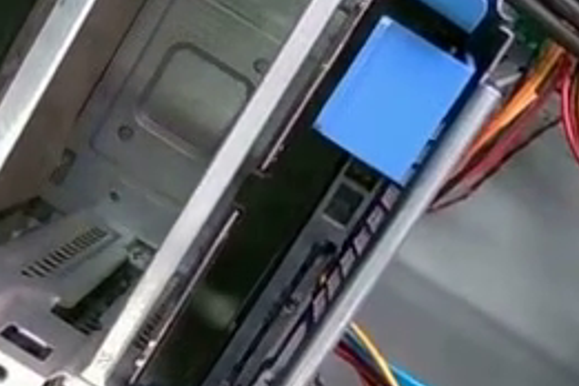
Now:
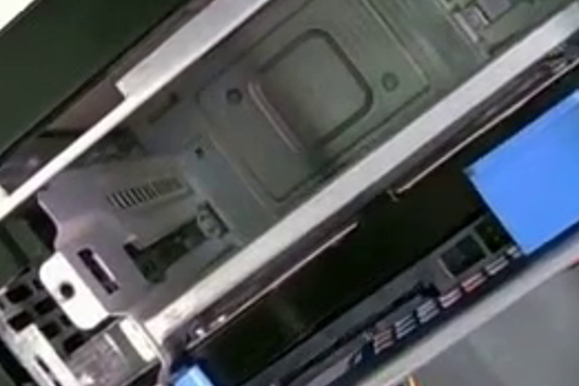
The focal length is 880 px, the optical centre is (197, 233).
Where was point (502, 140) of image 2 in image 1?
[335, 86]
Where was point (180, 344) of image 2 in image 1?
[126, 381]
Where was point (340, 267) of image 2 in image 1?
[239, 256]
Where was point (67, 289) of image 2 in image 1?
out of view
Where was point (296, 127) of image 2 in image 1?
[192, 139]
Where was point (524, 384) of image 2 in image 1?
[494, 297]
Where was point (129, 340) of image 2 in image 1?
out of view
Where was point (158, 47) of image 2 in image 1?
out of view
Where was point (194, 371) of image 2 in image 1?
out of view
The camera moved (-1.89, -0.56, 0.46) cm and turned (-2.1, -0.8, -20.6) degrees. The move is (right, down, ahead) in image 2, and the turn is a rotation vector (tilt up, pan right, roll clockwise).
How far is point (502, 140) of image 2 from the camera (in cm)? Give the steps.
Same point in image 1: (335, 86)
Lens distortion: small
Without the rotation = (335, 86) rotated by (2.1, 0.8, 20.6) degrees = (397, 114)
Disparity in x = 397 − 502 = -105 px
Pixels from centre = 397 − 197 = 200 px
Depth = (focal length × move right − pixels from centre × move ahead) / disparity = (880 × (-1.89) − 200 × 0.46) / (-105) = (-1663.2 − 92) / (-105) = -1755.2 / (-105) = 16.7 cm
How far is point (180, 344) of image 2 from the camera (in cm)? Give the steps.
Same point in image 1: (126, 381)
Lens distortion: small
Without the rotation = (126, 381) rotated by (2.1, 0.8, 20.6) degrees = (97, 317)
Disparity in x = 97 − 180 = -83 px
Pixels from centre = 97 − 197 = -100 px
Depth = (focal length × move right − pixels from centre × move ahead) / disparity = (880 × (-1.89) − (-100) × 0.46) / (-83) = (-1663.2 − (-46)) / (-83) = -1617.2 / (-83) = 19.5 cm
